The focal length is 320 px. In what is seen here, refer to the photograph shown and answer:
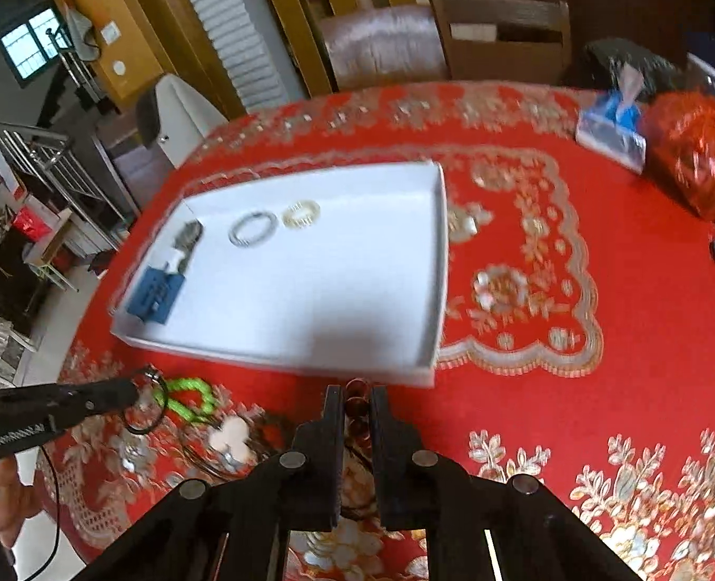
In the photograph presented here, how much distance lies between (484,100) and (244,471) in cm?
57.6

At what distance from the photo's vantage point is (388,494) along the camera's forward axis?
0.208 feet

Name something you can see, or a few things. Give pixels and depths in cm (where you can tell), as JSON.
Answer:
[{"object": "white tray", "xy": [415, 377], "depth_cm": 19.7}, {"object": "dark red bead bracelet", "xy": [357, 407]}]

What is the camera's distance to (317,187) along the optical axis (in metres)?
0.345

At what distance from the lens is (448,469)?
0.218 ft

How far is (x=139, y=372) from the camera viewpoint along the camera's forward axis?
282mm

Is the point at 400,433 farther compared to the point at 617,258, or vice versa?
the point at 617,258

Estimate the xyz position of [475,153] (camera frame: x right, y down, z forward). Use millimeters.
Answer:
(142, -168, 351)

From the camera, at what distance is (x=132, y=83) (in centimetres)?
84.1

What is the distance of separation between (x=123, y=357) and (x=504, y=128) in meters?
0.565

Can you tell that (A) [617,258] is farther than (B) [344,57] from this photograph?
No

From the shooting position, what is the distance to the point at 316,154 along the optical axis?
0.426 meters

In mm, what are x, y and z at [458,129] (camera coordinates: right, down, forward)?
(138, -220, 389)

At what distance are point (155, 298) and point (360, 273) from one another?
0.757ft

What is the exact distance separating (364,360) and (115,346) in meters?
0.315

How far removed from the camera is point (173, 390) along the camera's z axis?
25.7 cm

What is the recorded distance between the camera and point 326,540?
0.540 ft

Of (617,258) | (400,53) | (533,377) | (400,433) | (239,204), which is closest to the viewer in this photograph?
(400,433)
